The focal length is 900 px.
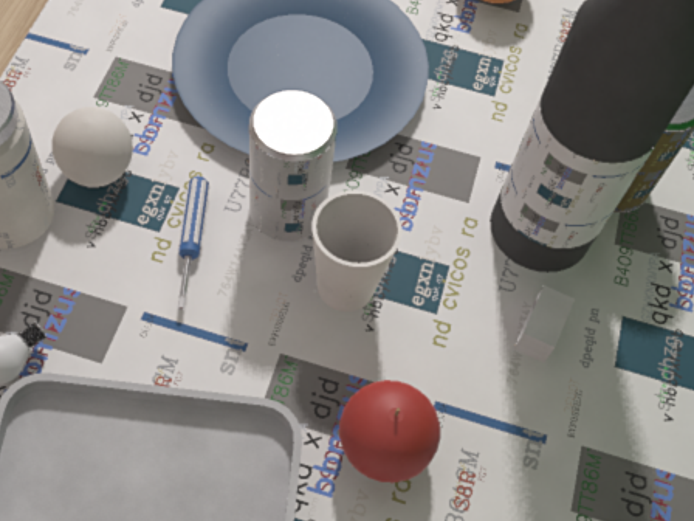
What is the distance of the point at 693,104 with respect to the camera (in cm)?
71.5

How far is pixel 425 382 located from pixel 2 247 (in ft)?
1.180

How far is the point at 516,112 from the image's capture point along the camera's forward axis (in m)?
0.855

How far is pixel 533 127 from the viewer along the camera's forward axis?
0.669 metres

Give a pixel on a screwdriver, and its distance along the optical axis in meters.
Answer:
(192, 228), 0.739 meters

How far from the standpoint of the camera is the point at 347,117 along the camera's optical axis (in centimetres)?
82.8

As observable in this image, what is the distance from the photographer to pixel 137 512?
634mm

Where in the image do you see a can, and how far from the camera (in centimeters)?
(290,163), 66.2 centimeters

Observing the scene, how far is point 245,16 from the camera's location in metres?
0.875

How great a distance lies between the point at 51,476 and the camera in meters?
0.640

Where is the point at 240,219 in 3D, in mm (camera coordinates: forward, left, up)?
(769, 91, 35)

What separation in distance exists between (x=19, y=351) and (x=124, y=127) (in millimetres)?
206

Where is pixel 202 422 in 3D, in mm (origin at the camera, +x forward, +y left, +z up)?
(672, 109, -122)

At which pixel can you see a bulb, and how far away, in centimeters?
[6,354], 65.3 centimeters

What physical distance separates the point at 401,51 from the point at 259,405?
38.2cm

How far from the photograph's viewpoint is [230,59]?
33.51 inches

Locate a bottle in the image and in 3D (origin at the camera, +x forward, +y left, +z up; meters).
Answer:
(608, 103), at (0.589, -0.167, 0.101)
